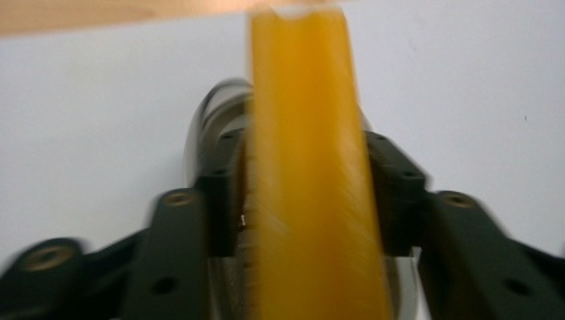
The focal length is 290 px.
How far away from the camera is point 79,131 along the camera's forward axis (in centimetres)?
15.3

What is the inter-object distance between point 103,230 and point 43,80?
9.0 cm

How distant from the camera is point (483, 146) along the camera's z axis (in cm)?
20.8

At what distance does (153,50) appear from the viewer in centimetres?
17.7

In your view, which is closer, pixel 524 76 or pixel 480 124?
pixel 480 124

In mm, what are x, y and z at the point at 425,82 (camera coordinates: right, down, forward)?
(107, -59, 215)

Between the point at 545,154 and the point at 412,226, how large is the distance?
0.701 feet

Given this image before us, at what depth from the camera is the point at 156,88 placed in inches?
6.70

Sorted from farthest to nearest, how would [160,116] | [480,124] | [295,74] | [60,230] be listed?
[480,124] → [160,116] → [60,230] → [295,74]

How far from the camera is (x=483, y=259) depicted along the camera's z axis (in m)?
0.055

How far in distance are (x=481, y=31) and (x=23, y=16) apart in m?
0.340

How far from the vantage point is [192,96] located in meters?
0.173

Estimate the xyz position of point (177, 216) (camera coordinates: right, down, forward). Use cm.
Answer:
(-2.5, 1.3, 6.9)

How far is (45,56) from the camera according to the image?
162mm

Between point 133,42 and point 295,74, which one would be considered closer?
point 295,74

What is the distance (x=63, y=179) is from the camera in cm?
14.5

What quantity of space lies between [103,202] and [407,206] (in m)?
0.142

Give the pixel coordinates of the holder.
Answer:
[213, 114]

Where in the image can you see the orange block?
(313,174)
